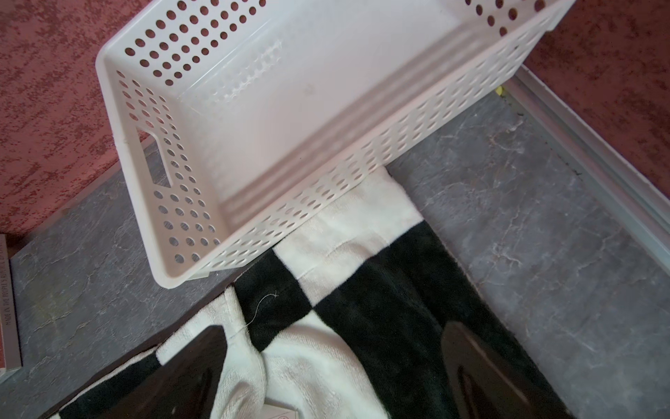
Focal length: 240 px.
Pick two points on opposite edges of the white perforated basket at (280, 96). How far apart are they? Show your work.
Physical size ≈ 33.2 cm
Opposite edges: (119, 156), (542, 34)
Size in pixels = √((542 − 119)² + (156 − 34)²) = 440 px
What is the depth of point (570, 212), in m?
0.182
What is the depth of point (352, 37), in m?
0.260
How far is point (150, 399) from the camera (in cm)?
6.1
